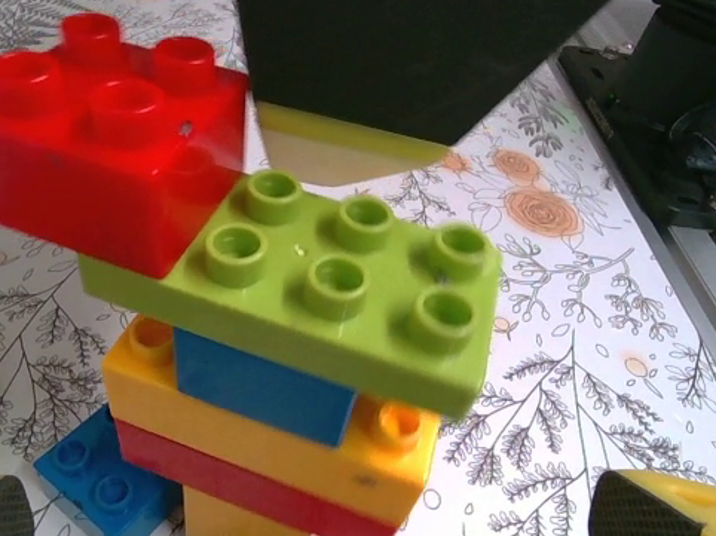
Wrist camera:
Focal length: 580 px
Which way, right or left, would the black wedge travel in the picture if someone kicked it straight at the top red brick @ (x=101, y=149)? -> left
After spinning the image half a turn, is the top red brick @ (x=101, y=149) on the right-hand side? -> yes
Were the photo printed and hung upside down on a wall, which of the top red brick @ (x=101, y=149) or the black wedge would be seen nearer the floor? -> the black wedge
